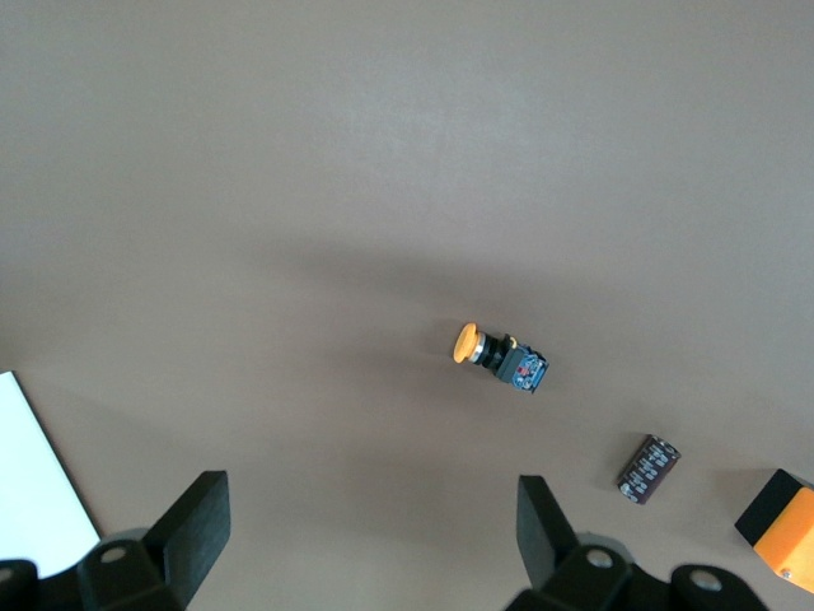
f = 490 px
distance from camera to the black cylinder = 46.2 cm.
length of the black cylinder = 6.6 cm.
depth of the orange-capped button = 44.3 cm.
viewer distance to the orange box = 45.0 cm.
